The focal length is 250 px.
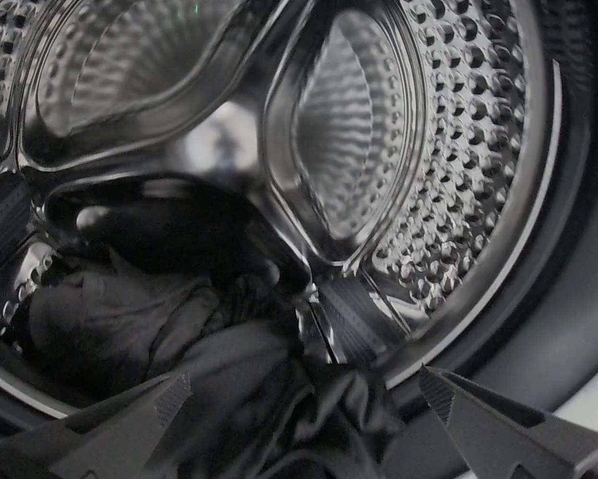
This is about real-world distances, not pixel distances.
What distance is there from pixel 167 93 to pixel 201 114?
3.9 centimetres

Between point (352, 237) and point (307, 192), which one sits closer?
point (307, 192)

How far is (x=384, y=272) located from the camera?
0.340 meters

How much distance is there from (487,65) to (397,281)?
272mm

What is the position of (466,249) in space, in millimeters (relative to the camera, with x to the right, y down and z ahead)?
(182, 10, 237)

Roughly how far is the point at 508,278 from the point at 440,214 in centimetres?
18.1

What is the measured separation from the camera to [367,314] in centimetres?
27.6

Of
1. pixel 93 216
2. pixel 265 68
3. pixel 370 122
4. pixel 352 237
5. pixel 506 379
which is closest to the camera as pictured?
pixel 506 379

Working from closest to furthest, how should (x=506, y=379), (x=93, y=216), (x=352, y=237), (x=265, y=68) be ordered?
(x=506, y=379) → (x=265, y=68) → (x=93, y=216) → (x=352, y=237)

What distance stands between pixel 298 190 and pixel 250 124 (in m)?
0.093

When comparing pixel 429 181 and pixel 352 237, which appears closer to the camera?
pixel 429 181

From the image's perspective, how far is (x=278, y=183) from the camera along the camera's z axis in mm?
271

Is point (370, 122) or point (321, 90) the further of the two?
point (370, 122)

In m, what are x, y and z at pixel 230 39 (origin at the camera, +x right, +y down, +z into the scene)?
(-0.062, -0.182, 0.184)

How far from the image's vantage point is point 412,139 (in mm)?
306

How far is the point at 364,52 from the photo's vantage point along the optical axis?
25.0 centimetres

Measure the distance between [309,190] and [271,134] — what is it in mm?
82

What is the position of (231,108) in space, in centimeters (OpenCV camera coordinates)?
(-6.3, -12.3, 21.2)

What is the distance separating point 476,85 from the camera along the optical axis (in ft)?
0.634

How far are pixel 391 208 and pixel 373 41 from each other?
0.729ft

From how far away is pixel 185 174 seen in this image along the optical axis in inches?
9.24

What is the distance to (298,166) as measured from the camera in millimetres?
271

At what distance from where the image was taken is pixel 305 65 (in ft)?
0.729
